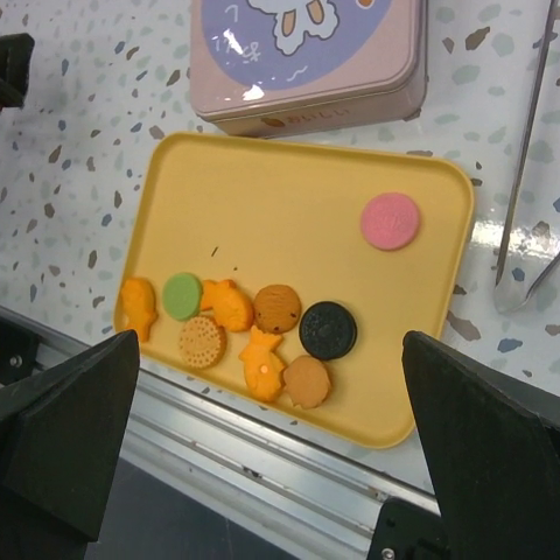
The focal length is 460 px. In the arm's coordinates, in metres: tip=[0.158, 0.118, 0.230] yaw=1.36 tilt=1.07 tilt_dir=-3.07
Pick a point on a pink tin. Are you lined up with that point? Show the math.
Pink tin: pixel (284, 67)
Where the gripper would land if lowered vertically: (405, 343)
Offset right in the image: about -0.069 m
Offset up in the image: about 0.205 m
Image right, in the arm's axes = (cos(yaw), sin(yaw)) = (cos(1.36), sin(1.36)) = (0.209, 0.978)
Image up, in the arm's axes = (-sin(yaw), cos(yaw)) = (-0.978, 0.209)
Move = offset right * image right + offset up * image up = -0.069 * (0.209, 0.978) + 0.205 * (-0.978, 0.209) = (-0.215, -0.025) m
New position = tip + move = (0.158, 0.118) + (-0.215, -0.025) = (-0.057, 0.093) m
Distance to move = sqrt((-0.215)^2 + (-0.025)^2) = 0.216 m
Lined up (within 0.02 m)? 0.216 >= 0.02, so no
